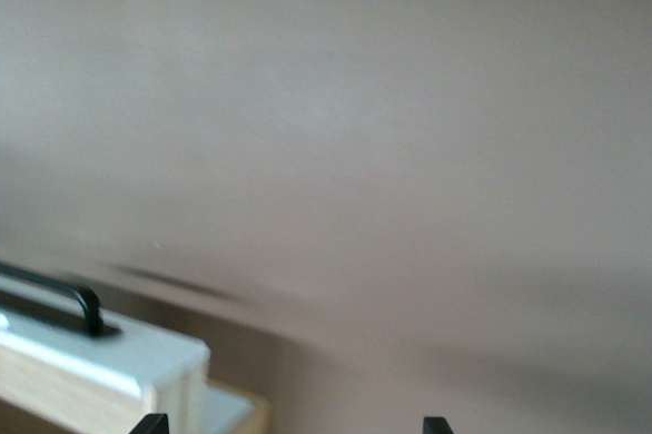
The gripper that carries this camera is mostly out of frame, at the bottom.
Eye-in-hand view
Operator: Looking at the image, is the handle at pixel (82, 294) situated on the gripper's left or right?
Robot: left
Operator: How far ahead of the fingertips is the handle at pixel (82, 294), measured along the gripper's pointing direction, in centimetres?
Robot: 17.0 centimetres
